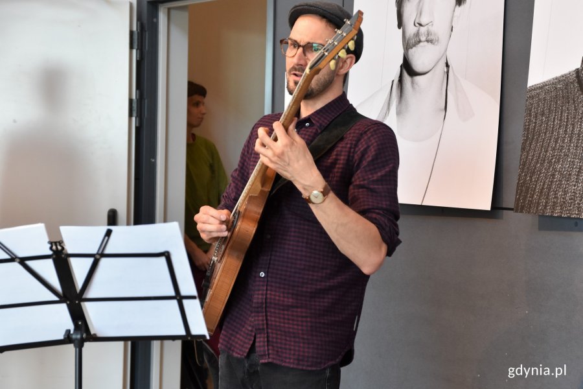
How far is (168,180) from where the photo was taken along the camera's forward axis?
331 centimetres

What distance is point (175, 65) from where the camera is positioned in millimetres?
3314

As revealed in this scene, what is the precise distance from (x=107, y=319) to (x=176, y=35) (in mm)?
1958

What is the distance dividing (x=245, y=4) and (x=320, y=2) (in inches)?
129

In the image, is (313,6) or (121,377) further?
(121,377)

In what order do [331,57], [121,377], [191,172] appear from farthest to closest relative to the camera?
[191,172] > [121,377] > [331,57]

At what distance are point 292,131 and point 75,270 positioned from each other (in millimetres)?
709

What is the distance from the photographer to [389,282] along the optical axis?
2.46 m

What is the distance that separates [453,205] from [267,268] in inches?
36.1

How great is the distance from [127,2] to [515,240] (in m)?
2.15

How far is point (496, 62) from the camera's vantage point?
2.13m

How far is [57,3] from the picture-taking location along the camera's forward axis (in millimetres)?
3074

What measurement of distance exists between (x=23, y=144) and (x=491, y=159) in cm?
220

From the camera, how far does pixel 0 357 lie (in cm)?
307

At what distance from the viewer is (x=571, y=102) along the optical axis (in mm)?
1911

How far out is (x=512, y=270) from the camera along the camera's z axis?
213 cm

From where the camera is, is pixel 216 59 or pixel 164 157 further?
pixel 216 59

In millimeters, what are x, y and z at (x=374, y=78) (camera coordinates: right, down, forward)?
(327, -457, 2465)

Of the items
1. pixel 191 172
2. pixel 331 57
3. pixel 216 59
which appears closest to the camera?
pixel 331 57

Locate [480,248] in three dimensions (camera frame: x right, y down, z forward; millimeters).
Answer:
(667, 191, 2215)

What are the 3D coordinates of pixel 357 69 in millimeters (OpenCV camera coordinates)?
(263, -502, 2512)

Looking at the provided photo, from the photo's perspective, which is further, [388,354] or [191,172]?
[191,172]

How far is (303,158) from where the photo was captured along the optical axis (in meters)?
1.32
